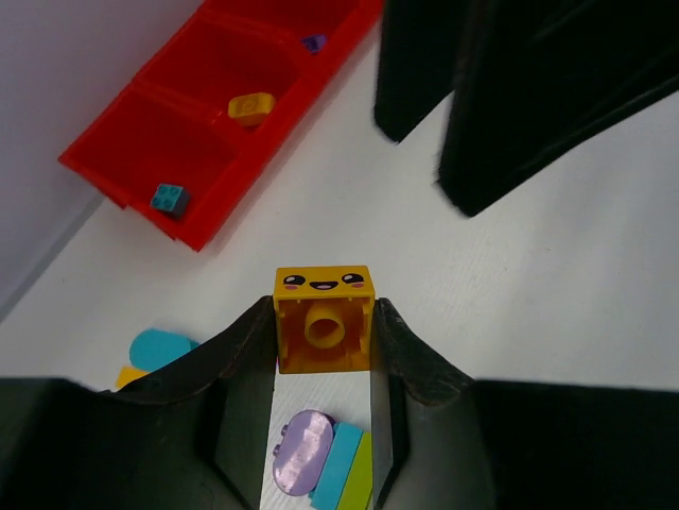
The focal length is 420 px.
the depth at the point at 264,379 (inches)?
4.7 inches
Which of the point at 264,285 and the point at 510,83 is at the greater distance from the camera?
the point at 264,285
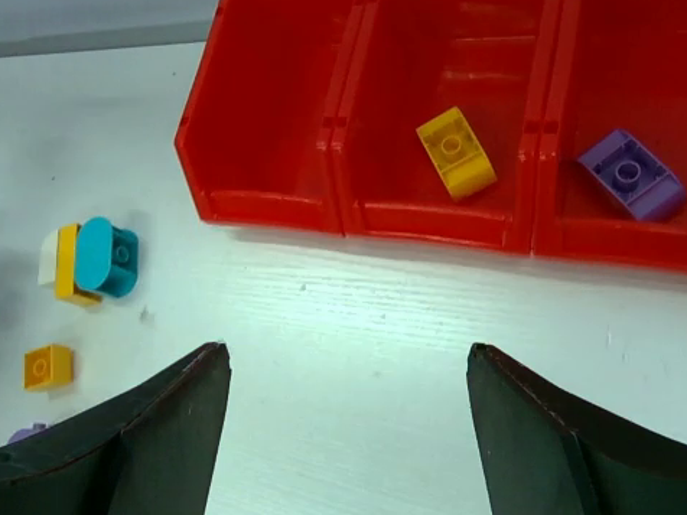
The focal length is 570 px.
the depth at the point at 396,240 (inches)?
15.6 inches
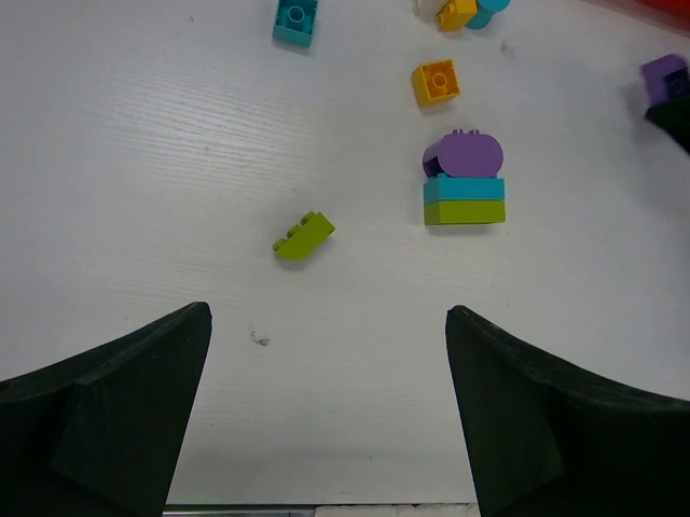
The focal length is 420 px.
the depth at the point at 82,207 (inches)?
12.6 inches
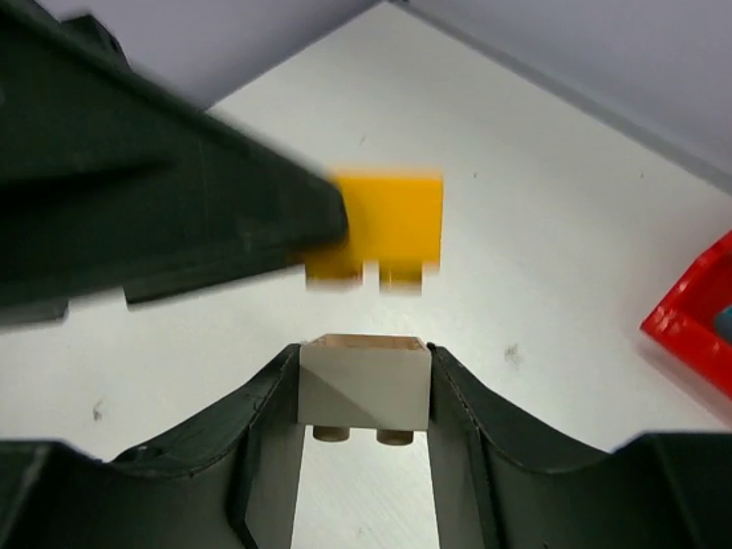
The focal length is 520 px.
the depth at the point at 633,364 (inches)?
15.8 inches
